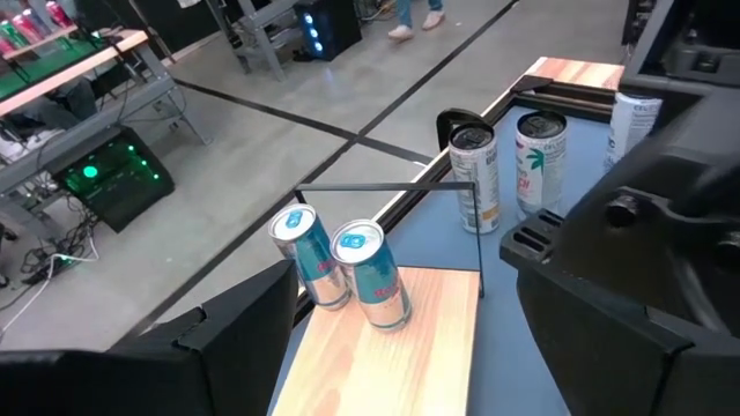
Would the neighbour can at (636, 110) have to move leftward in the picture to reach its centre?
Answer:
yes
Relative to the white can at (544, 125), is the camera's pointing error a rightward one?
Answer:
no
